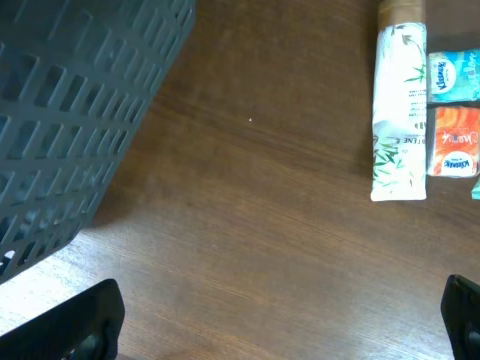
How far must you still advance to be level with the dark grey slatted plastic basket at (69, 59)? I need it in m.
0.140 m.

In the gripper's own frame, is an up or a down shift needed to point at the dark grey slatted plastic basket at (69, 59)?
Up.

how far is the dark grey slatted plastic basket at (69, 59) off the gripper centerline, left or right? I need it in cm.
Left by 13.3 cm.

